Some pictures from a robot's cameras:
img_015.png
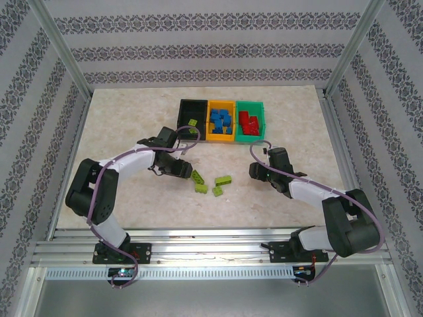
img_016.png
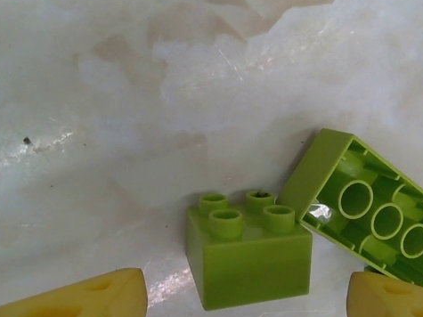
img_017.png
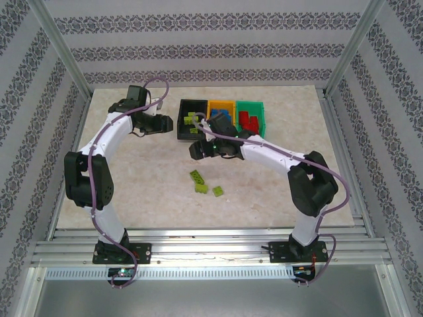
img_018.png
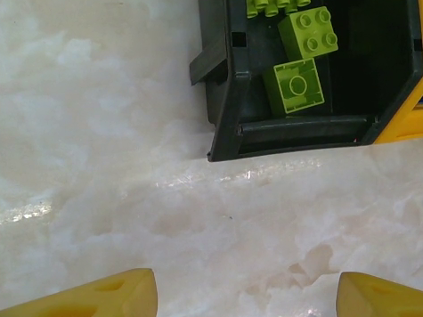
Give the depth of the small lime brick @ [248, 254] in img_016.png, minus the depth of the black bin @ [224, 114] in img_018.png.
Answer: -3.3 inches.
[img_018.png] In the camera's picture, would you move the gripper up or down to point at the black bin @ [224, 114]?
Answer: Up.
